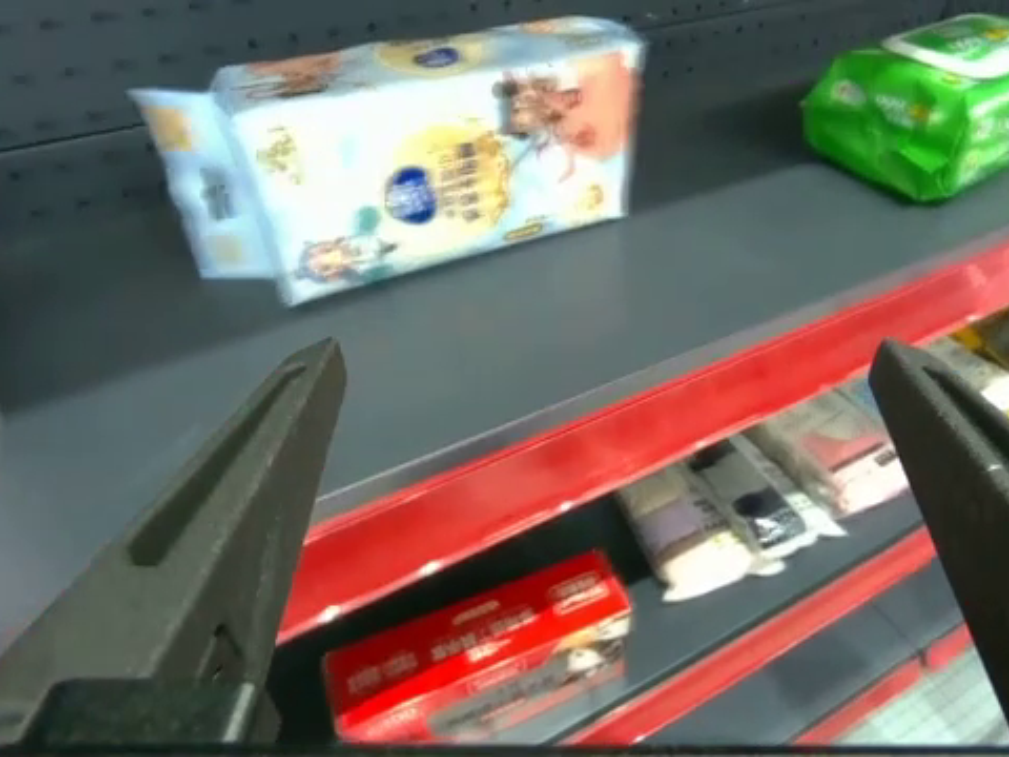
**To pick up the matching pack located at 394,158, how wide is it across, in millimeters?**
117 millimeters.

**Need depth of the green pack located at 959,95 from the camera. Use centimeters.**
41.3 centimeters.

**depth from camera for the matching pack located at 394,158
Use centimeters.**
34.3 centimeters.

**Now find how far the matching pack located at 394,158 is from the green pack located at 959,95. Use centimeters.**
33.7 centimeters.

